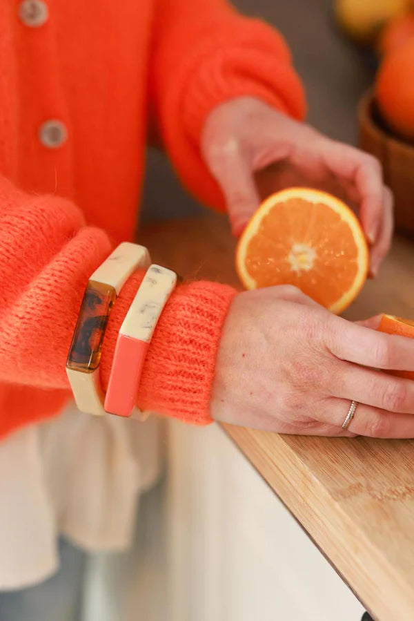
How far does the camera sit from the spot at pixel [314, 264] (centimetres)? A rough figure will do. Format: JSON -> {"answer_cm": 48}
how far is it the spot at pixel [314, 264] to the halved orange at pixel [305, 247]
Use centimetres. A rough figure will do. Format: JSON -> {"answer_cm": 1}
what's the real distance the spot at pixel [223, 258] to the amber tortoiseshell bracelet at pixel [98, 323]
Use centimetres. A rough figure will do. Format: JSON -> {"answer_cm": 20}
Range to the amber tortoiseshell bracelet at pixel [98, 323] (centimetres)? A rough figure will do. Format: JSON -> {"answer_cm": 41}
Quick one: the spot at pixel [223, 258] nearer the lens than the halved orange at pixel [305, 247]? Format: JSON -> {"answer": false}
How far away from the viewer does the spot at pixel [181, 54] sit (centimetres)? A rough figure will do. Format: JSON -> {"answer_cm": 58}
In the actual world, the spot at pixel [181, 54] is how far from the spot at pixel [107, 492] (centimetres)? A rough figure will do. Format: JSON -> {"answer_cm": 30}
